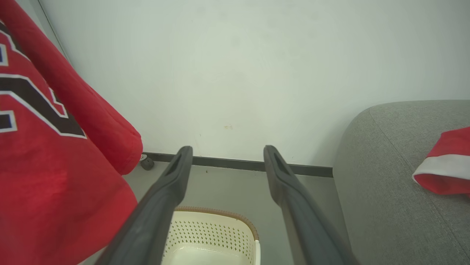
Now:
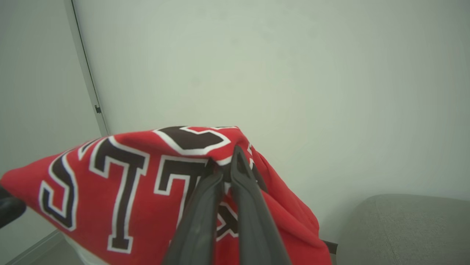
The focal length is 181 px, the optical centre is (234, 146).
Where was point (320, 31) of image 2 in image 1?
out of view
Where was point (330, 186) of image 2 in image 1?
[323, 109]
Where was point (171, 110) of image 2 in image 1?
[148, 52]
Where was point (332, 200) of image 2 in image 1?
[326, 124]
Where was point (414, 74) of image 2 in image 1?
out of view
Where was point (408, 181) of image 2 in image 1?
[399, 90]
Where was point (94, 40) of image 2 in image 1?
out of view
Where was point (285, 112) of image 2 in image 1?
[273, 31]
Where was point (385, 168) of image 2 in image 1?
[377, 80]
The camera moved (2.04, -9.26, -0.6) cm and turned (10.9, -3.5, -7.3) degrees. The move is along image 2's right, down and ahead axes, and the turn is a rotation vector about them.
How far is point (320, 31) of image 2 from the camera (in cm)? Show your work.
In image 1: out of view, so can't triangulate
Depth ~ 40.2 cm
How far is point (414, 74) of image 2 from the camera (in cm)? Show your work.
In image 1: out of view, so can't triangulate
Depth ~ 36.5 cm
